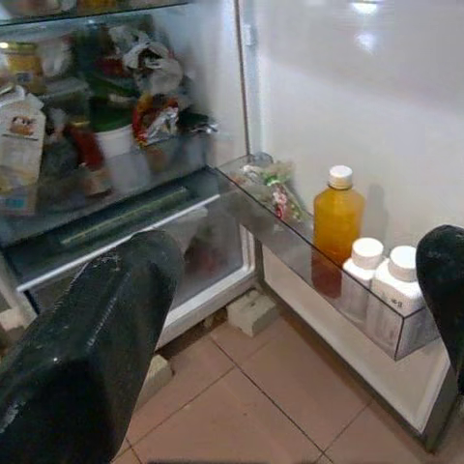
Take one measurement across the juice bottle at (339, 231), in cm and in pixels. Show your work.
True span: about 5.6 cm
Endpoints: (314, 230), (358, 232)
Span in pixels = sqrt((358 - 314)^2 + (232 - 230)^2) = 44 px
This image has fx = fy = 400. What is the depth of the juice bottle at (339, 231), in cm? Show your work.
Depth = focal length * true span / span in pixels = 400 * 5.6 / 44 = 50.9 cm
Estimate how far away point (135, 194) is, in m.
0.838
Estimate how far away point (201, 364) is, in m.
0.923
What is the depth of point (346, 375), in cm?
89.4
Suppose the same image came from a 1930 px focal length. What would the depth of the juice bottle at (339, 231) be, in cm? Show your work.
Depth = focal length * true span / span in pixels = 1930 * 5.6 / 44 = 245.6 cm
